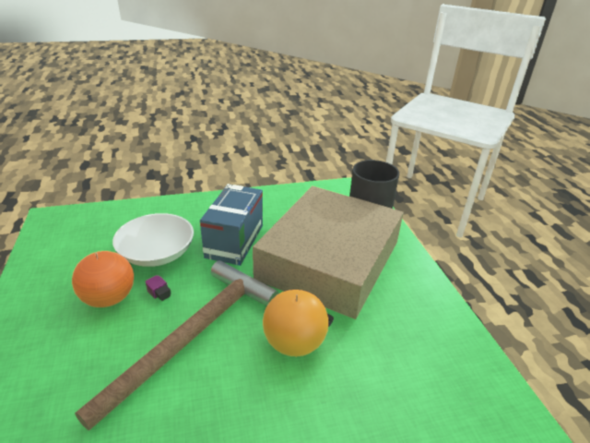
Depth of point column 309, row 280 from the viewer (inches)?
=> It's about 24.5 in away.
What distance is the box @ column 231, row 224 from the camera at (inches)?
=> 26.1 in from the camera.
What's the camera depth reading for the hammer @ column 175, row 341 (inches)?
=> It's roughly 21.6 in from the lens.
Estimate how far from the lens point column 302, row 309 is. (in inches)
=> Its depth is about 20.9 in.
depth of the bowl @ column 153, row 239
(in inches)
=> Somewhere near 29.4 in.
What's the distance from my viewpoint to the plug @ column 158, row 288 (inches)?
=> 25.0 in.
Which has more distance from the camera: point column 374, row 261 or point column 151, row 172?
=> That would be point column 151, row 172.
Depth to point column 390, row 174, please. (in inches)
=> 31.3 in, roughly.
